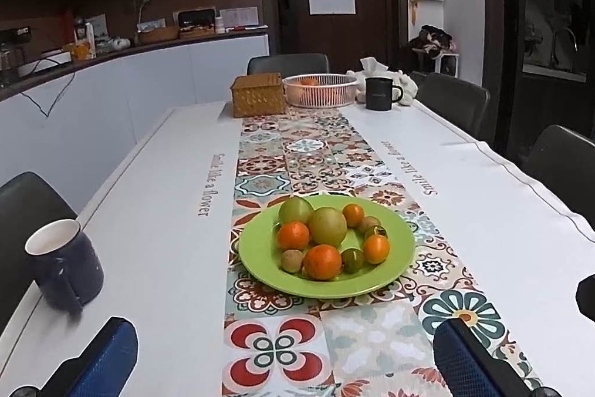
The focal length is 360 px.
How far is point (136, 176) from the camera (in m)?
0.726
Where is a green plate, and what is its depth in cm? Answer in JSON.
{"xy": [258, 249], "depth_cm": 44.1}
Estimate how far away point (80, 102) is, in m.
1.380
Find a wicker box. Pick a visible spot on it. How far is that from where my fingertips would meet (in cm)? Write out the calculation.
Where the fingertips would meet: at (284, 312), depth ~ 13.1 cm
Wicker box: at (258, 93), depth ~ 102.0 cm
Ahead = object depth - fingertip depth = 102.0 - 13.1 = 88.9 cm
Right of the fingertips ~ -7.9 cm
Down from the fingertips ~ -40.2 cm
Distance = sqrt(ahead**2 + right**2 + down**2) = sqrt(88.9**2 + (-7.9)**2 + (-40.2)**2) = 97.9 cm
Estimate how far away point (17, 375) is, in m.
0.285
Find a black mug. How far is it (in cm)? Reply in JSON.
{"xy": [378, 88], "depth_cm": 101.7}
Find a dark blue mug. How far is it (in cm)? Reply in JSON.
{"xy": [66, 265], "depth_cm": 35.0}
